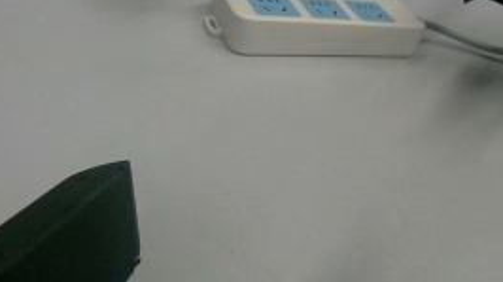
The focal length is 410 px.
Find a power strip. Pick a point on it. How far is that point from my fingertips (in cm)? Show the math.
Where the fingertips would meet: at (333, 175), depth ≈ 11.4 cm
Power strip: at (277, 17), depth ≈ 27.9 cm
Ahead = object depth - fingertip depth = 27.9 - 11.4 = 16.5 cm
Right of the fingertips ≈ -2.5 cm
Down from the fingertips ≈ -9.6 cm
Distance = sqrt(ahead^2 + right^2 + down^2) = sqrt(16.5^2 + (-2.5)^2 + (-9.6)^2) = 19.3 cm
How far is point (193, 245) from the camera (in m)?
0.175
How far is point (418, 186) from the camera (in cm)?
23.8
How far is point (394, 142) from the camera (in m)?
0.261
